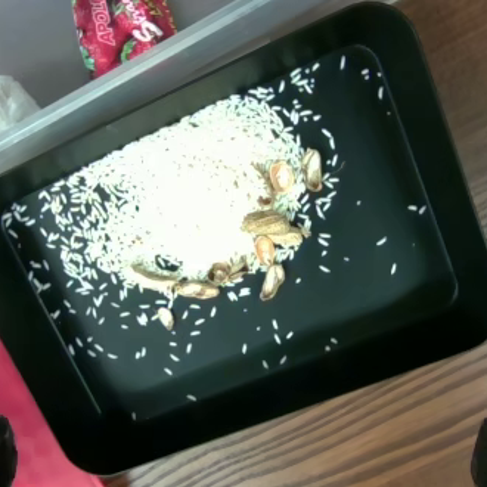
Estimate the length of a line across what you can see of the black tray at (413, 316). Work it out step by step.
Real size ~ 27.2 cm
Opposite edges: (13, 359), (455, 157)
Size in the image = sqrt((455 - 13)**2 + (359 - 157)**2) = 486 px
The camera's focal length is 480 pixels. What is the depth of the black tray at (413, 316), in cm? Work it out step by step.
Distance from the camera = focal length * real size / size in the image = 480 * 27.2 / 486 = 26.9 cm
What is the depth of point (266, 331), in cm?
30.3
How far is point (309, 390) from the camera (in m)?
0.291
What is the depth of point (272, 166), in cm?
27.8
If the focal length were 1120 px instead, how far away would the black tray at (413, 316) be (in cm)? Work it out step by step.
Distance from the camera = focal length * real size / size in the image = 1120 * 27.2 / 486 = 62.7 cm
